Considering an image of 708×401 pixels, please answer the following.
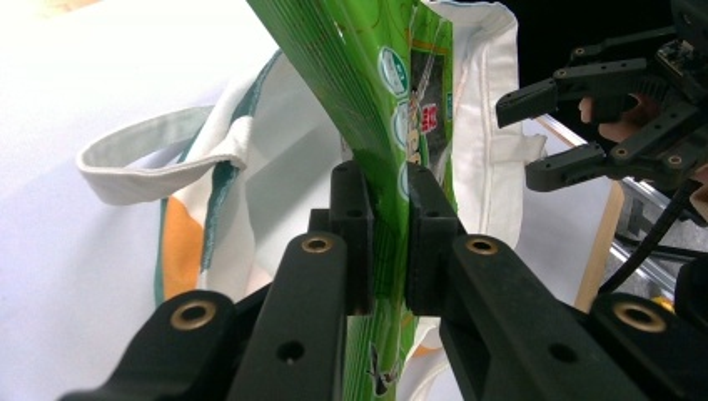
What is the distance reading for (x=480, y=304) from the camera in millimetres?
63

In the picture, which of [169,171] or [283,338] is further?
[169,171]

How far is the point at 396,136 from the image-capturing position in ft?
0.279

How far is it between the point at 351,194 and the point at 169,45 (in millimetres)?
316

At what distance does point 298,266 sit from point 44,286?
231 millimetres

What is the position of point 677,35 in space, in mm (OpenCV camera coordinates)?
(190, -97, 212)

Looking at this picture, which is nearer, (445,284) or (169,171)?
(445,284)

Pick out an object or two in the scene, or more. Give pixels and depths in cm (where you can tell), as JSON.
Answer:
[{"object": "looped handle", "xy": [152, 154], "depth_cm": 27.2}, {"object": "white tote bag", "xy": [276, 159]}, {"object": "green snack packet", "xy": [393, 101], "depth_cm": 8.2}]

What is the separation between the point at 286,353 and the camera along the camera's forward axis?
5.3cm

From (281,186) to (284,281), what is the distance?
231mm

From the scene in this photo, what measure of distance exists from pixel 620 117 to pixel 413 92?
0.208 meters

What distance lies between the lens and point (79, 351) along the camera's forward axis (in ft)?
0.679

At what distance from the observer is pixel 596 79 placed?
0.232m

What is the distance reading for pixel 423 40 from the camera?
0.416 feet

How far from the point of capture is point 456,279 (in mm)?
75

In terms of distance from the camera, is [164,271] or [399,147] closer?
[399,147]

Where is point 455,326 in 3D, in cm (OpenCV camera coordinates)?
(2.3, 2.8, 8.1)

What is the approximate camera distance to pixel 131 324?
220 mm
